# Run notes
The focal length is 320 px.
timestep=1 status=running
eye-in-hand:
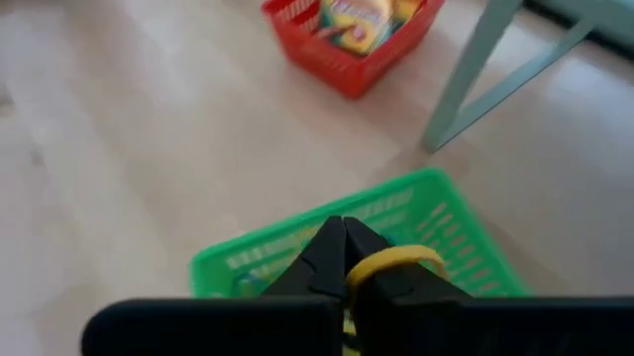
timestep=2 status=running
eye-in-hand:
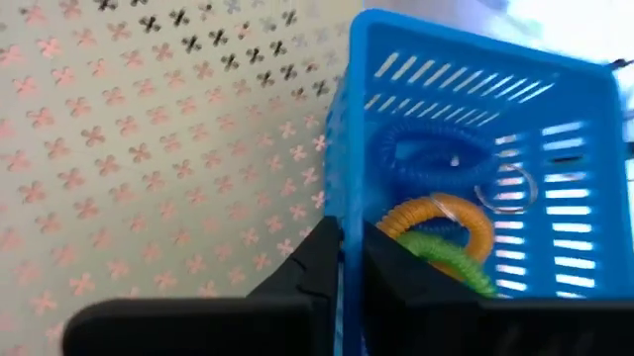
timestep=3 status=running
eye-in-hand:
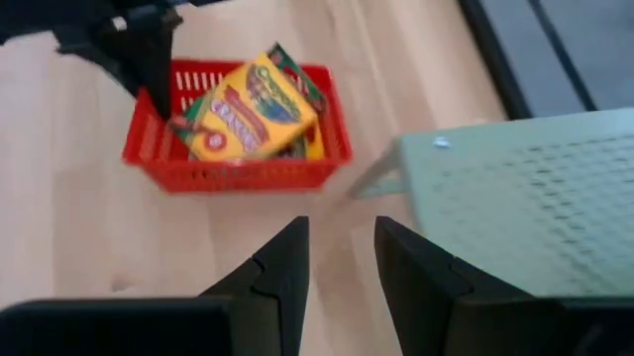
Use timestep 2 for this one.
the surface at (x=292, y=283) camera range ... 0.06 m
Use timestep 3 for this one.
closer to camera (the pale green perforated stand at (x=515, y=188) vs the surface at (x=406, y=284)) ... the surface at (x=406, y=284)
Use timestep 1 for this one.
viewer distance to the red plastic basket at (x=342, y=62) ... 0.26 m
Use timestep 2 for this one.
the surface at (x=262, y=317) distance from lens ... 0.03 m
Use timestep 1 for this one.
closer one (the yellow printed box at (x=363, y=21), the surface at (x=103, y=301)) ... the surface at (x=103, y=301)
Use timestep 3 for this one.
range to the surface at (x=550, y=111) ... 1.34 m
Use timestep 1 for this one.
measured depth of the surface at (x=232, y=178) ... 0.25 m
